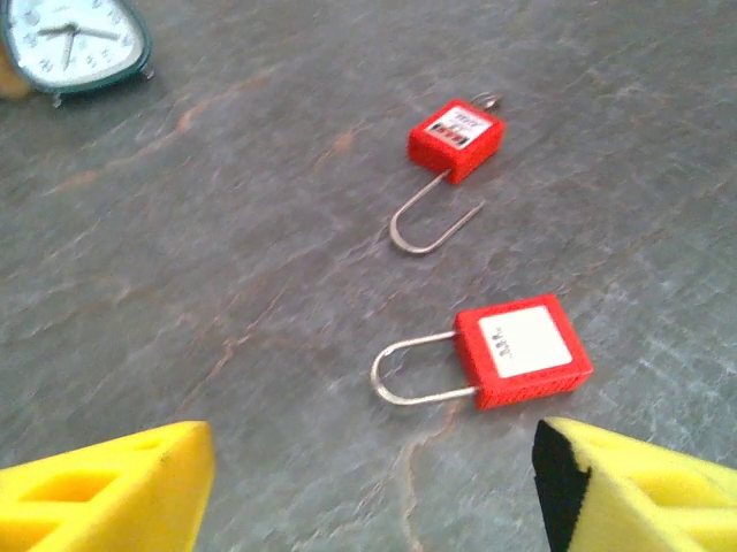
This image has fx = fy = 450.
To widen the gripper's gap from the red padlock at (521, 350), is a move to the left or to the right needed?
left
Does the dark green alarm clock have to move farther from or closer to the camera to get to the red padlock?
closer
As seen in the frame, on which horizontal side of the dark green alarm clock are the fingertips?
right
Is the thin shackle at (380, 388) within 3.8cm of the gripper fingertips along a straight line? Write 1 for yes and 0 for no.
0
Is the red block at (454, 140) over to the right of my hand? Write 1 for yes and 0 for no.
1
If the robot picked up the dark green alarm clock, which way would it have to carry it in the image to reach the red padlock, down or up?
down
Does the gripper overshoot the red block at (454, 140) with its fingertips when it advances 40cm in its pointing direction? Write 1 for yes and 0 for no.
1
